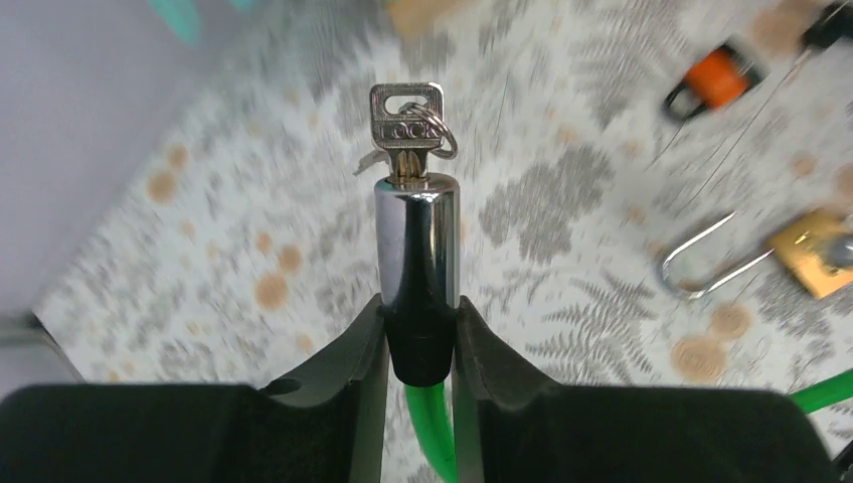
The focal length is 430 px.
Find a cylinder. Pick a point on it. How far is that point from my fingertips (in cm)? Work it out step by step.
Where the fingertips would meet: at (422, 300), depth ≈ 14.9 cm
Cylinder: at (418, 203), depth ≈ 10.4 cm
Ahead = object depth - fingertip depth = 10.4 - 14.9 = -4.5 cm
Right of the fingertips ≈ 0.0 cm
Down from the fingertips ≈ -2.9 cm
Straight-line distance = sqrt(ahead^2 + right^2 + down^2) = sqrt((-4.5)^2 + 0.0^2 + (-2.9)^2) = 5.4 cm
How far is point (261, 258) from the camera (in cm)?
48.1
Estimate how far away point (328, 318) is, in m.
0.451
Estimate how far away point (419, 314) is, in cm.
11.4
